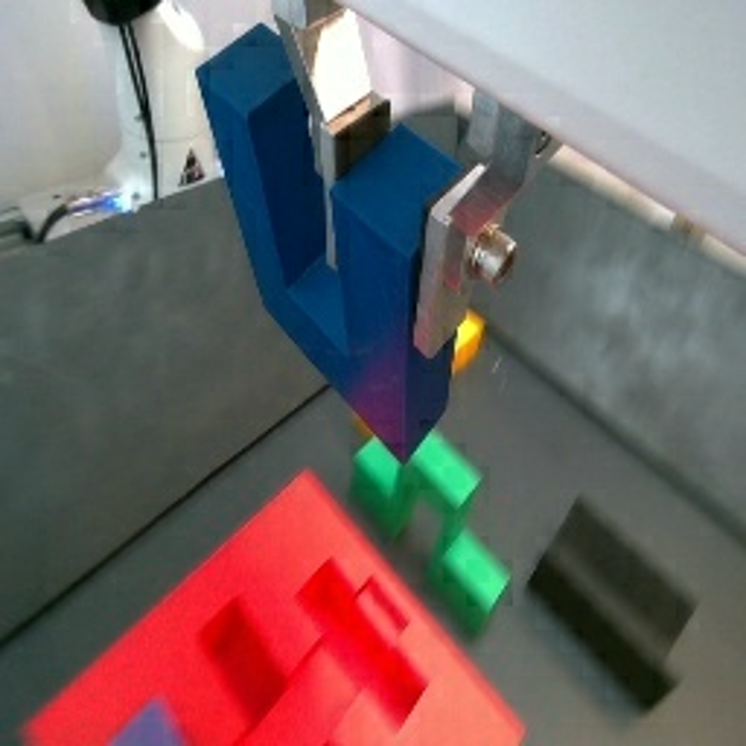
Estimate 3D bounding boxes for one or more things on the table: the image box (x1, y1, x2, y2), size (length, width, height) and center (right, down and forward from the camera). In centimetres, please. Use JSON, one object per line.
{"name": "green plastic block", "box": [428, 530, 510, 632], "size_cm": [5.9, 3.6, 4.5], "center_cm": [8.3, 14.2, 40.9]}
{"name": "black block", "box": [530, 501, 694, 708], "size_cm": [11.6, 9.0, 4.9], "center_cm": [21.9, 15.4, 42.0]}

